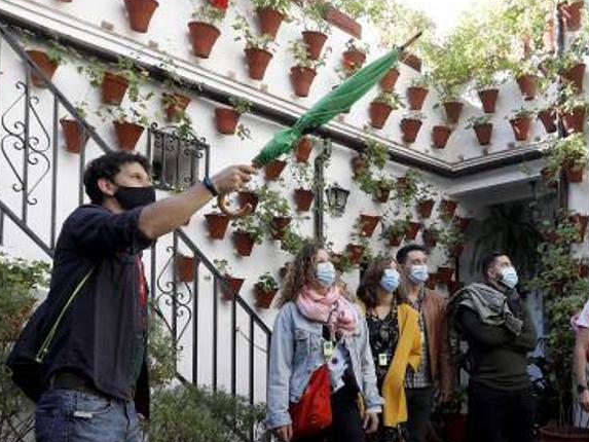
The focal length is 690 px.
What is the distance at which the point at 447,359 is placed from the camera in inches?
183

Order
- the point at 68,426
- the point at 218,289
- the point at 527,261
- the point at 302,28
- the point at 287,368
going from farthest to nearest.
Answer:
the point at 527,261, the point at 302,28, the point at 218,289, the point at 287,368, the point at 68,426

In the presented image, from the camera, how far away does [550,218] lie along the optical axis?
26.5 ft

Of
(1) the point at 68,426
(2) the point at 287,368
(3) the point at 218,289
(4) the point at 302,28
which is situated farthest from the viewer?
(4) the point at 302,28

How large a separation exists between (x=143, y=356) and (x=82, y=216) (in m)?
0.59

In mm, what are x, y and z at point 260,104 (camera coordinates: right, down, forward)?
(-301, -1118, 6767)

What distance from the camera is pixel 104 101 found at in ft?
18.9

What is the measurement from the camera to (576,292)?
6.39 meters

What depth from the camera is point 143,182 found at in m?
2.65

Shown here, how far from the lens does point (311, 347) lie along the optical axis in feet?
11.6

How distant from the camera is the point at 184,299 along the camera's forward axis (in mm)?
5838

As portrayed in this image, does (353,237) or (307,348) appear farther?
(353,237)

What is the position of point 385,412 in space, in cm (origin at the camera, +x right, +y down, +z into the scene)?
(55, 114, 401)

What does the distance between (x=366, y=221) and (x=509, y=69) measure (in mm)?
2592

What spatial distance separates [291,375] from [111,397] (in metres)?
1.27

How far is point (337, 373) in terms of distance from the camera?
11.4ft

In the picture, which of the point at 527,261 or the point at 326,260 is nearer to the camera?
the point at 326,260

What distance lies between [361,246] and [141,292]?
16.2 ft

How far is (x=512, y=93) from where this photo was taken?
325 inches

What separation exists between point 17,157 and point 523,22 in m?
5.48

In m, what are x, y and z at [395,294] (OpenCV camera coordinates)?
(0.67, 0.48, 4.44)

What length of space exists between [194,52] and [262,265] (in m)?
2.04

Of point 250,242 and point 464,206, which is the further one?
point 464,206
